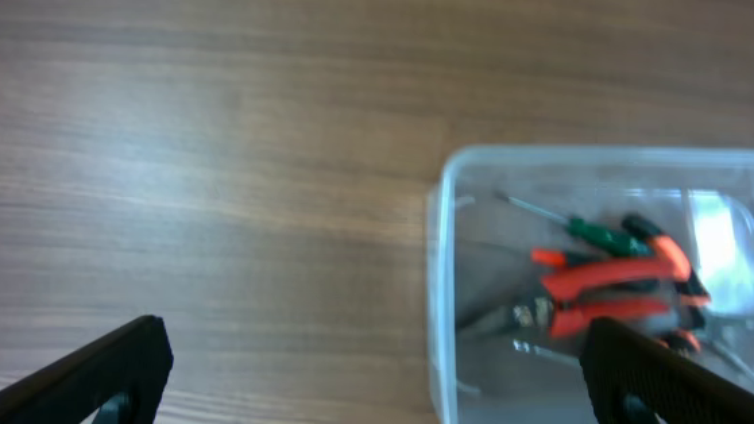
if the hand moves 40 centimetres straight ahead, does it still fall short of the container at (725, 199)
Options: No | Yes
No
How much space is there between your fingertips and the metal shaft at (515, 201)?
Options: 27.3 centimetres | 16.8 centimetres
27.3 centimetres
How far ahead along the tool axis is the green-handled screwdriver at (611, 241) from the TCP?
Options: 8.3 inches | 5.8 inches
8.3 inches
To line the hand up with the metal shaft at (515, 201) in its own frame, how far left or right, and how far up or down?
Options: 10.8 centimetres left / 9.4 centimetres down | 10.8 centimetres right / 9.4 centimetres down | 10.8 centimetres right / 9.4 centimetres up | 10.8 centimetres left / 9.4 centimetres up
10.8 centimetres right / 9.4 centimetres down
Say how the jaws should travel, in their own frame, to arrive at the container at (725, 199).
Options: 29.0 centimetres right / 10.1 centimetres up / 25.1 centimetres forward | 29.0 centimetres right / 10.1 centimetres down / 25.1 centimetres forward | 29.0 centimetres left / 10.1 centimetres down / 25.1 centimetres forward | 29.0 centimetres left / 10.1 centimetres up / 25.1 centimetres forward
29.0 centimetres right / 10.1 centimetres down / 25.1 centimetres forward
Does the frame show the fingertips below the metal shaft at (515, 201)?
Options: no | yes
yes
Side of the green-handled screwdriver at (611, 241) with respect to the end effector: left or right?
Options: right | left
right
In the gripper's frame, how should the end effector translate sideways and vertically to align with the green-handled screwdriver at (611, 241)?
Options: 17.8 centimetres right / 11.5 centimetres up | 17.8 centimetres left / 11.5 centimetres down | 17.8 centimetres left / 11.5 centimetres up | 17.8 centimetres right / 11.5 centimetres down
17.8 centimetres right / 11.5 centimetres down
